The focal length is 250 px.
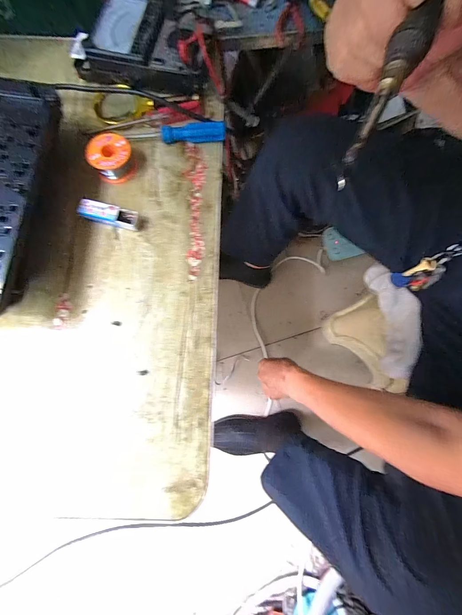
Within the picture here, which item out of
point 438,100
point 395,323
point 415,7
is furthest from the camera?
point 395,323

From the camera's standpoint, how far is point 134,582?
67.3 centimetres

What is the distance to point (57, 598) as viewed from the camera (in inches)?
25.00

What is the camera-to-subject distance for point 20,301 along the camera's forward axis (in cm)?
27.5

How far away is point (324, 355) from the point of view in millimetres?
771

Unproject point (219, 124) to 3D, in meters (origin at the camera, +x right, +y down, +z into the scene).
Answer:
(-0.017, -0.258, 0.353)

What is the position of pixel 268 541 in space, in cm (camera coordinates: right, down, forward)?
(10.6, 65.2, 69.8)

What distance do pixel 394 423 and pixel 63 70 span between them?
67.5cm

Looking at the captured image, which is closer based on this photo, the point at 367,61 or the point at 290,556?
the point at 367,61

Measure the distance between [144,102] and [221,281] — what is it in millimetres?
498

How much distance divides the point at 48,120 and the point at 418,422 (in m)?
0.56

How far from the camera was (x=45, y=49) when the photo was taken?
0.40 meters

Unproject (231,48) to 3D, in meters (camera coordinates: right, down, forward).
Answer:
(0.000, -0.459, 0.442)

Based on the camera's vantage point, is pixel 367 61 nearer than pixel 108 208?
Yes

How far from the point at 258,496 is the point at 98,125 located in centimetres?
92.0

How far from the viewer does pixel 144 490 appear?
274 millimetres

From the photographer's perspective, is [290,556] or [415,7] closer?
[415,7]

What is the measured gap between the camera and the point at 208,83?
1.164 feet

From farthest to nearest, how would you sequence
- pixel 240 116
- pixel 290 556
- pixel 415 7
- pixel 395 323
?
pixel 290 556 > pixel 395 323 > pixel 240 116 > pixel 415 7

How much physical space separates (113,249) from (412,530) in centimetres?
106.8

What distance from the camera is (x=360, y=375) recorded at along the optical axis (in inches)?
29.34

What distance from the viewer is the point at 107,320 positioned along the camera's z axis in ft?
1.02

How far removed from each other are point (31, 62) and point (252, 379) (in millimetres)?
797
